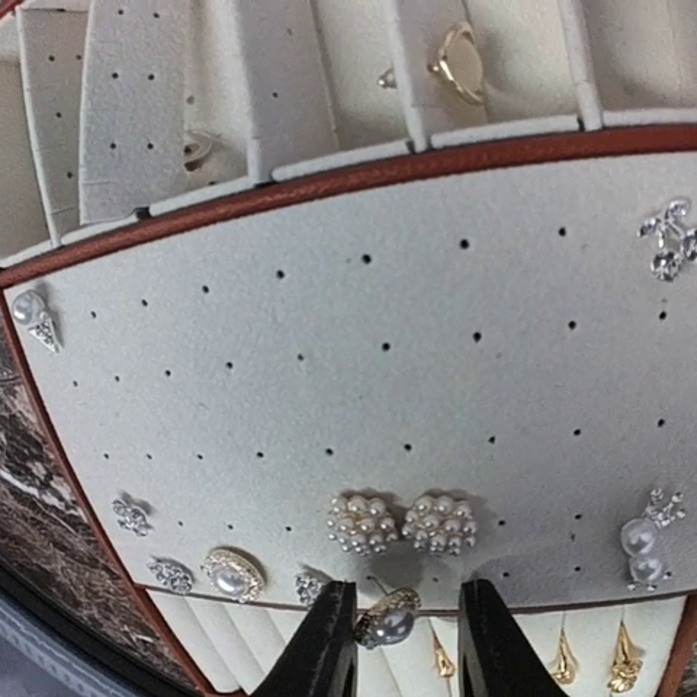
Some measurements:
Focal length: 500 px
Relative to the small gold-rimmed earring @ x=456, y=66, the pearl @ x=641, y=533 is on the right in the image.
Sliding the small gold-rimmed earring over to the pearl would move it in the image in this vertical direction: down.
